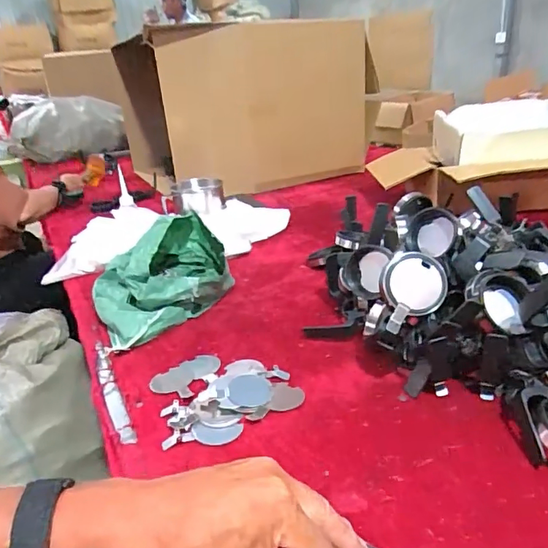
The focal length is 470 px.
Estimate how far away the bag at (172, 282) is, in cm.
79.1
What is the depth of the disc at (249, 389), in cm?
58.5
